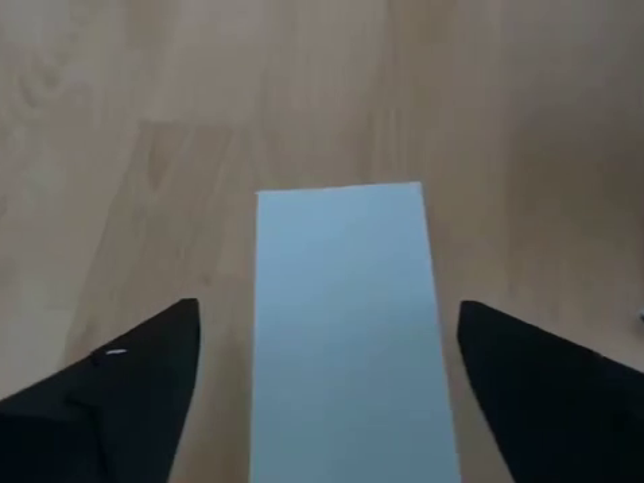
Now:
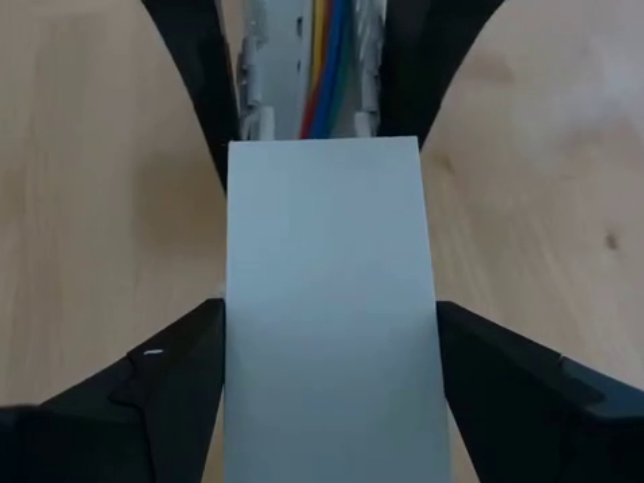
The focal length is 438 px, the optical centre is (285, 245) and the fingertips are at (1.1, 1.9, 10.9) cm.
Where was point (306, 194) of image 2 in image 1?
out of view
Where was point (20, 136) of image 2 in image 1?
[371, 74]
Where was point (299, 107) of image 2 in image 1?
out of view
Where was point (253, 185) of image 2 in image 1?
out of view
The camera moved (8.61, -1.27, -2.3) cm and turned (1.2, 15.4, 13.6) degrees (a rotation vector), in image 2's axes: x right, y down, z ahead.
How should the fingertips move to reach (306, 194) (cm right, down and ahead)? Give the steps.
Match in image 1: out of view, so can't triangulate
Estimated depth ≈ 11.6 cm
Right of the camera = (x − centre x) × depth / focal length = (306 − 285) × 11.6 / 438 = 0.6 cm
Down from the camera = (y − centre y) × depth / focal length = (194 − 245) × 11.6 / 438 = -1.4 cm
From the fingertips = (right, down, depth) − fingertips = (0.6, -1.4, 11.6) − (1.1, 1.9, 10.9) = (-0.5, -3.3, 0.7) cm
Would the fingertips close on that exact spot? no
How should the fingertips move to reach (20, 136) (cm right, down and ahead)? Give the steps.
Match in image 1: (371, 74)
Lens distortion: small
With the camera's turn undone = (371, 74) rotated by (-1.2, -15.4, -13.6) degrees = (212, 84)
Parallax in x = 212 − 20 = 192 px
Pixels from centre = 212 − 285 = -73 px
Depth = (focal length × move right − pixels from centre × move ahead) / parallax = (438 × 8.61 − (-73) × (-2.3)) / 192 = (3771.18 − 167.9) / 192 = 3603.28 / 192 = 18.8 cm
Right of the camera = (x − centre x) × depth / focal length = (20 − 285) × 18.8 / 438 = -11.4 cm
Down from the camera = (y − centre y) × depth / focal length = (136 − 245) × 18.8 / 438 = -4.7 cm
From the fingertips = (right, down, depth) − fingertips = (-11.4, -4.7, 18.8) − (1.1, 1.9, 10.9) = (-12.5, -6.6, 7.9) cm
Would the fingertips close on that exact spot? no
